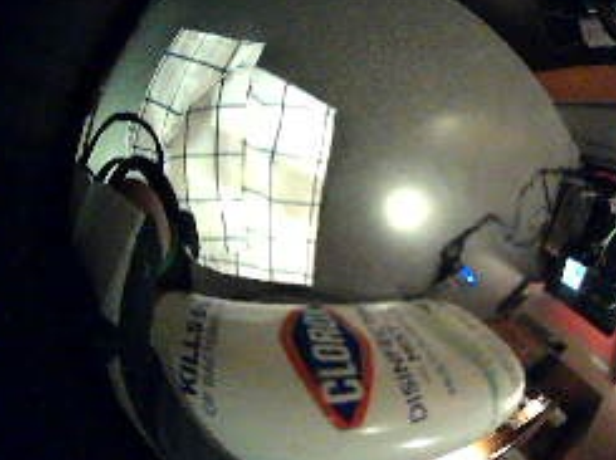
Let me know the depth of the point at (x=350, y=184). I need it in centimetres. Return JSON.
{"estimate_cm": 24.3}
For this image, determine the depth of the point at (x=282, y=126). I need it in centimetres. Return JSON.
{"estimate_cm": 20.4}
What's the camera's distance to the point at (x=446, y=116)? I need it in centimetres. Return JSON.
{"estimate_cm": 18.5}
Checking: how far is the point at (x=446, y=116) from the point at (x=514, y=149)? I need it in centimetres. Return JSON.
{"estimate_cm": 17.3}
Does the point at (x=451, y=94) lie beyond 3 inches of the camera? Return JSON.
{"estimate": true}
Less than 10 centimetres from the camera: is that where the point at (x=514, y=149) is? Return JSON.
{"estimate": false}
